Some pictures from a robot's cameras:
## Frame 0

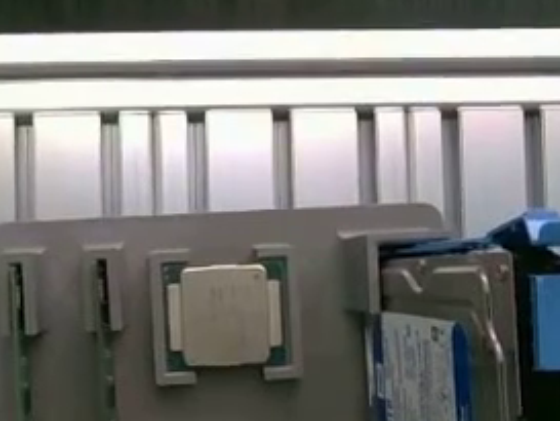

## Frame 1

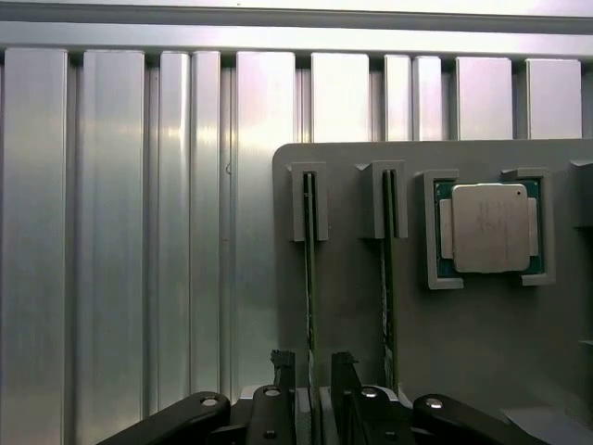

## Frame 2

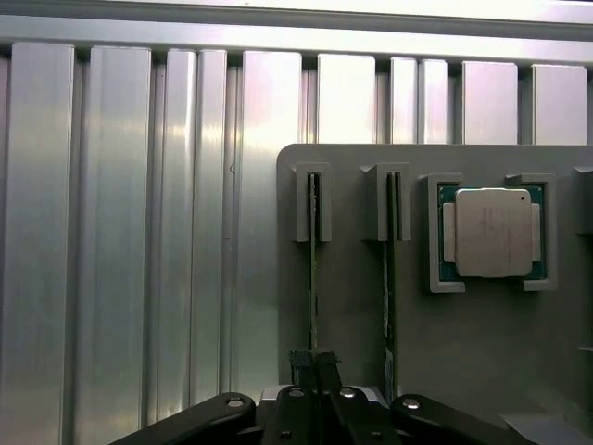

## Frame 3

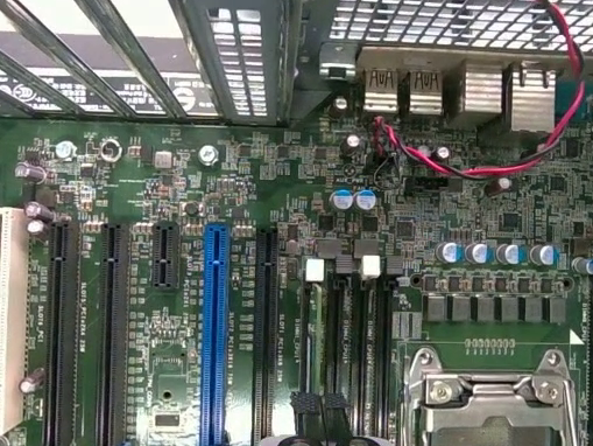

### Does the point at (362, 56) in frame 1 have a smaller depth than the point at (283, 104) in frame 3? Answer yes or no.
No.

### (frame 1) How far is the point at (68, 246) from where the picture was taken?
Approx. 18.6 centimetres.

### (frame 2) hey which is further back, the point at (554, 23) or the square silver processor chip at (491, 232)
The point at (554, 23).

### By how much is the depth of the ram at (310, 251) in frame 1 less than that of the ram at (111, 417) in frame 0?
18.3 centimetres.

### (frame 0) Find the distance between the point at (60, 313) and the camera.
Approx. 35.1 centimetres.

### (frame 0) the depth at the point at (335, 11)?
Approx. 127.7 centimetres.

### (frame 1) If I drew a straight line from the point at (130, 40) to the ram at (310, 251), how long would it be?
Approx. 14.6 centimetres.

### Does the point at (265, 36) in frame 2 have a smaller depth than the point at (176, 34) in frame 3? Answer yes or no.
No.

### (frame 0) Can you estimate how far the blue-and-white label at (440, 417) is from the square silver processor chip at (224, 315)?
Approx. 10.6 centimetres.

